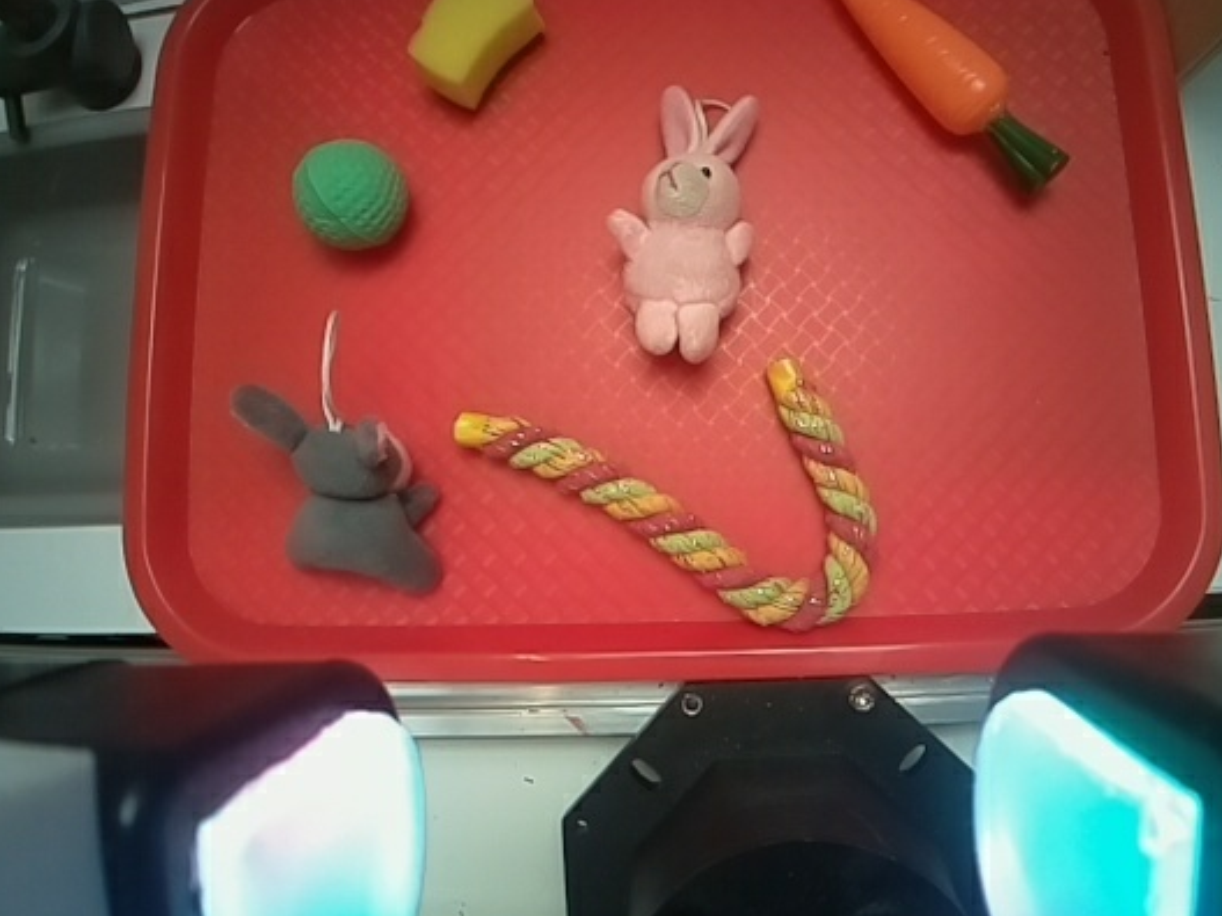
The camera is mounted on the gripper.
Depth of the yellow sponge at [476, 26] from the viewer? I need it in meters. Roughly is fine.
The camera is 0.29 meters from the yellow sponge at [476, 26].
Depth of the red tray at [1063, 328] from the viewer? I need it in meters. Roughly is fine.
The camera is 0.30 meters from the red tray at [1063, 328].
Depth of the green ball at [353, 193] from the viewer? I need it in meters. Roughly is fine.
The camera is 0.28 meters from the green ball at [353, 193].
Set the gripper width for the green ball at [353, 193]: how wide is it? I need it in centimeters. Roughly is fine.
Close to 4 centimeters.
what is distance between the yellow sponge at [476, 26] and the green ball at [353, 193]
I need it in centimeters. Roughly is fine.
Roughly 8 centimeters in a straight line.
